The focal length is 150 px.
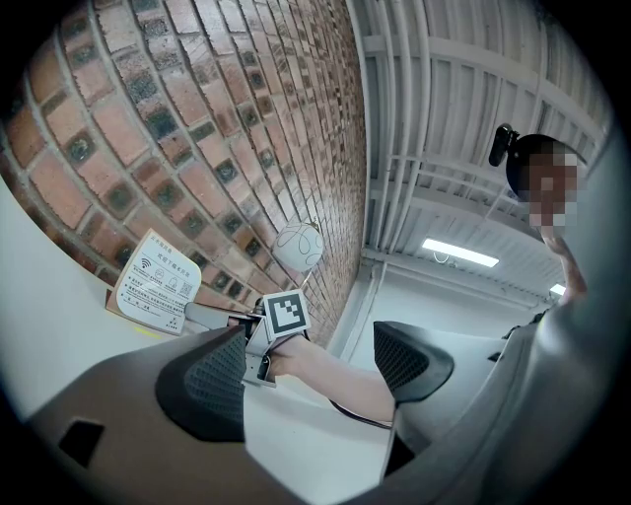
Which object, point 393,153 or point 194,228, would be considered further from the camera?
point 393,153

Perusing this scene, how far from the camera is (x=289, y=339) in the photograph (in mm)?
211

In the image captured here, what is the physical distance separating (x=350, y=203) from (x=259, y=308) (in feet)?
3.711

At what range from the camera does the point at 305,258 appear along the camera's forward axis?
1.184 ft

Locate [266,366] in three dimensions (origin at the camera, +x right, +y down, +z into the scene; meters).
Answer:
(-0.068, 0.182, 0.187)

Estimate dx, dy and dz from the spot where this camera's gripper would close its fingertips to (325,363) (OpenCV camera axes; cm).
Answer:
(1.4, 12.4, 8.3)

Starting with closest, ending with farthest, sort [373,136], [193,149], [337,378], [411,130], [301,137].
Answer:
[337,378]
[193,149]
[301,137]
[411,130]
[373,136]

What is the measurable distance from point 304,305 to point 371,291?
289.8 centimetres

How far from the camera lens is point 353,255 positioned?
78.88 inches

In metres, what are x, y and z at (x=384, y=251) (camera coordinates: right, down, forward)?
(1.365, 0.068, 2.629)

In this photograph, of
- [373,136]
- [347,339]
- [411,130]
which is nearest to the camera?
[411,130]

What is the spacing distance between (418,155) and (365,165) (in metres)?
0.556

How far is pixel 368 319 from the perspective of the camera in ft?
7.998

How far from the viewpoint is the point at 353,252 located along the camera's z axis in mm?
1948

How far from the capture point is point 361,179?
130.7cm

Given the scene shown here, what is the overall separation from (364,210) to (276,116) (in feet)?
5.606

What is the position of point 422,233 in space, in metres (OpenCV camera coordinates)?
(1.983, -0.252, 2.291)

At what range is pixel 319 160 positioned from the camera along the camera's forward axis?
0.581 m

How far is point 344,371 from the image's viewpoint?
182 millimetres

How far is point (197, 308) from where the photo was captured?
7.37 inches

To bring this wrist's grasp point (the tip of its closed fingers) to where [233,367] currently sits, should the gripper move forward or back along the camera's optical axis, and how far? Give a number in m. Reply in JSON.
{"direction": "back", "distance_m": 0.047}

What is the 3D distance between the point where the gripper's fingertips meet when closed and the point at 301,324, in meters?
0.122

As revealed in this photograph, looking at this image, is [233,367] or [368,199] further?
[368,199]

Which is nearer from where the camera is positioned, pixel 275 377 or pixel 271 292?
pixel 275 377

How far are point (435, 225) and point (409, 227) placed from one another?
0.442m

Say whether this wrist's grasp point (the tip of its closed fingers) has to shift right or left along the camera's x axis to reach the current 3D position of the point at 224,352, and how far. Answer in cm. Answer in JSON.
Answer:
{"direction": "left", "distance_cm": 5.0}

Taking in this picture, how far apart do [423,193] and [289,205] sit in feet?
6.752
